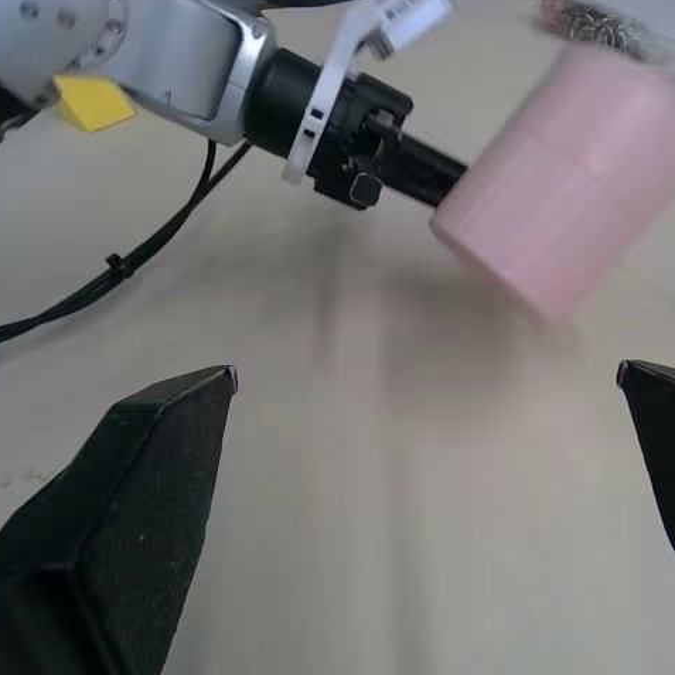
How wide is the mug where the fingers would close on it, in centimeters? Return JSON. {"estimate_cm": 9.3}
